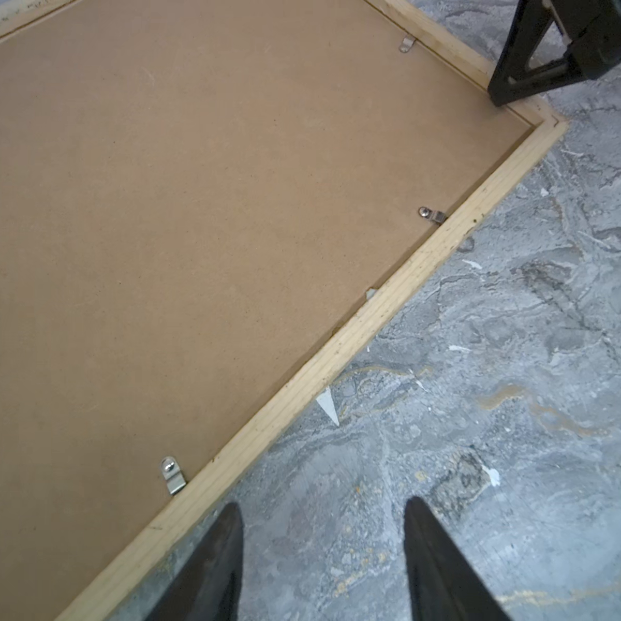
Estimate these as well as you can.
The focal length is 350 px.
Operator: How far laterally do the gripper fingers have to travel to be aligned with the metal clip at (168, 467)?
a) left by 7.2 cm
b) right by 7.2 cm
Robot: a
Operator: Looking down the gripper's axis, how far ahead of the tips is the metal clip at (168, 467)?
a) 12.4 cm
b) 6.0 cm
c) 53.1 cm
d) 25.6 cm
Robot: b
Operator: left/right distance from the fingertips to the brown board at (134, 212)
a) right by 11.1 cm
b) left by 11.1 cm
Robot: b
Operator: In the end effector frame, what up/down move lines me up with the brown board at (134, 212)?
a) down by 4.8 cm
b) up by 4.8 cm
Robot: b
Operator: How far should the end effector advance along its axis to be level with the brown board at (134, 212)?
a) 9.5 cm
b) 25.2 cm
c) 15.5 cm
Robot: c
